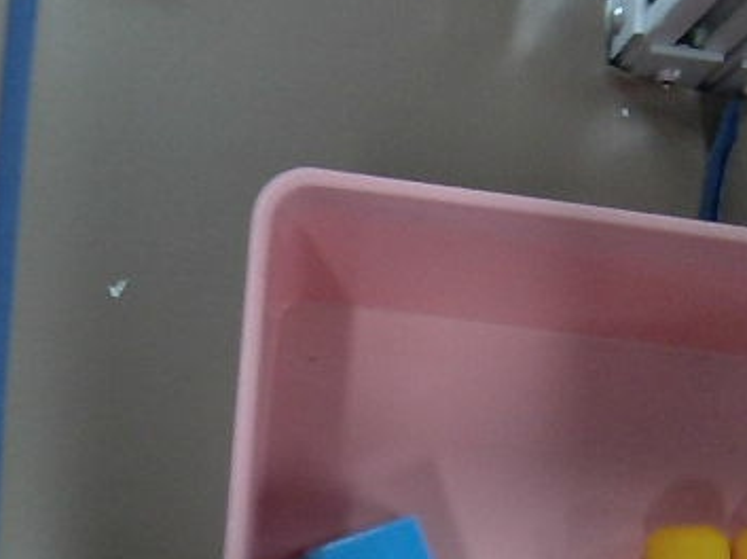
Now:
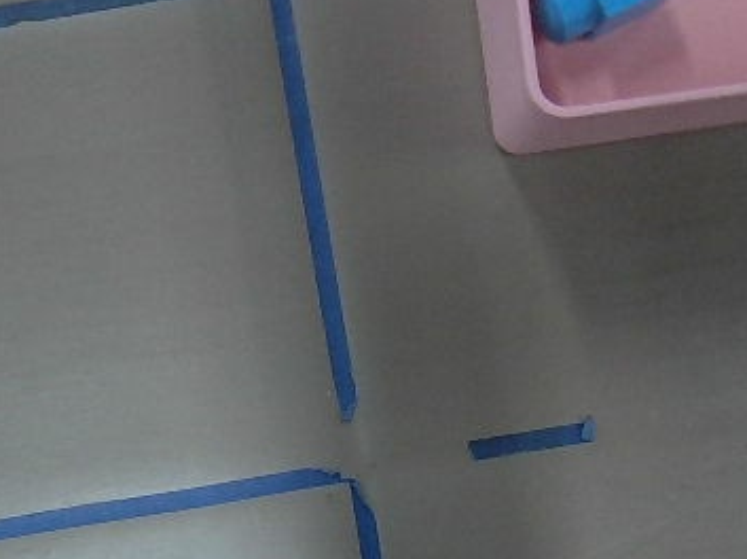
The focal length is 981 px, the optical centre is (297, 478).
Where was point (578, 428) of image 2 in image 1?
out of view
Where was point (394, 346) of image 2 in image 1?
out of view
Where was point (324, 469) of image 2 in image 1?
out of view
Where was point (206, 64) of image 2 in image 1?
out of view
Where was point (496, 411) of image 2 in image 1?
out of view
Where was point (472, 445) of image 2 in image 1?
out of view
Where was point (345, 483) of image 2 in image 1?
out of view
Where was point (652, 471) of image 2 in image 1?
out of view
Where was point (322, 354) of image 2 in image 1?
out of view
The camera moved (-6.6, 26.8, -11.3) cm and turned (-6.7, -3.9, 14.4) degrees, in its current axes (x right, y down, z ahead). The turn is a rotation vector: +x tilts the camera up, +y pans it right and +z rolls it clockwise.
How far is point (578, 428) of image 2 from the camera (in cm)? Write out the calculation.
In image 1: out of view, so can't triangulate
Depth by eye: about 48.1 cm
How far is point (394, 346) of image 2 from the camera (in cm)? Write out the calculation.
In image 1: out of view, so can't triangulate
Depth by eye: about 47.8 cm
